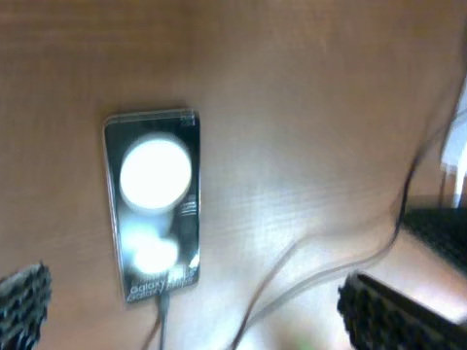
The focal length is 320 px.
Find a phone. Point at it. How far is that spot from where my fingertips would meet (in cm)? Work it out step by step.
Where the fingertips would meet: pixel (198, 287), depth ≈ 9.5 cm
Phone: pixel (150, 137), depth ≈ 22.6 cm
Ahead = object depth − fingertip depth = 22.6 − 9.5 = 13.1 cm
Right of the fingertips ≈ -3.6 cm
Down from the fingertips ≈ -6.1 cm
Distance = √(ahead² + right² + down²) = √(13.1² + (-3.6)² + (-6.1)²) = 14.9 cm
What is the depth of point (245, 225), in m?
0.304
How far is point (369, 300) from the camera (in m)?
0.086
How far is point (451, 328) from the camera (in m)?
0.063
